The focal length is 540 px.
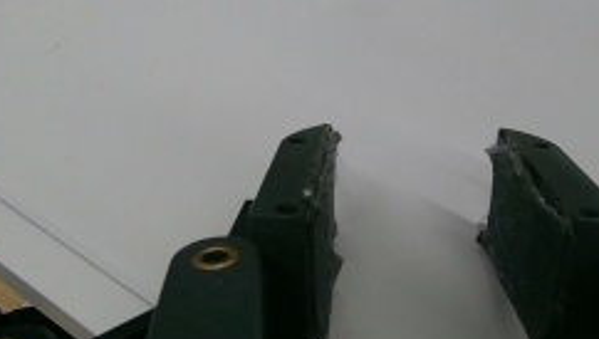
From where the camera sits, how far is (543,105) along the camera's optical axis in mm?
146

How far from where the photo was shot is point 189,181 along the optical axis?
0.131m

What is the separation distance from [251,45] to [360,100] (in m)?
0.039

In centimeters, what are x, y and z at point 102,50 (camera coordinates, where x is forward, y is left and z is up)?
(16.3, 5.6, 3.5)

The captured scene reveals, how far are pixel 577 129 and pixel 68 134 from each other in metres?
0.133

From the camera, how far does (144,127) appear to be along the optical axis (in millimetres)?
143

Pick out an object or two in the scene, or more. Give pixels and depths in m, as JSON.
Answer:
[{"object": "top shelf", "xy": [219, 18], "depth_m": 0.174}]

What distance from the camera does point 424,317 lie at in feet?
0.356

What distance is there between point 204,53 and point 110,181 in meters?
0.051

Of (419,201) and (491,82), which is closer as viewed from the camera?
(419,201)

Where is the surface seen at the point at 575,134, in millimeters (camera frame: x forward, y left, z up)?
(138, -75, 9)

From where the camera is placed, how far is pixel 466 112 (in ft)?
0.477

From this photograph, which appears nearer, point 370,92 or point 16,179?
point 16,179

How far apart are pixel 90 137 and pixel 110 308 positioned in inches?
1.99

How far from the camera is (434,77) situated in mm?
155

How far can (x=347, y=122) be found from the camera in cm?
14.5

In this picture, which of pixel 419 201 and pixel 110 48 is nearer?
pixel 419 201

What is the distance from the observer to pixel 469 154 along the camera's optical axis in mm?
131
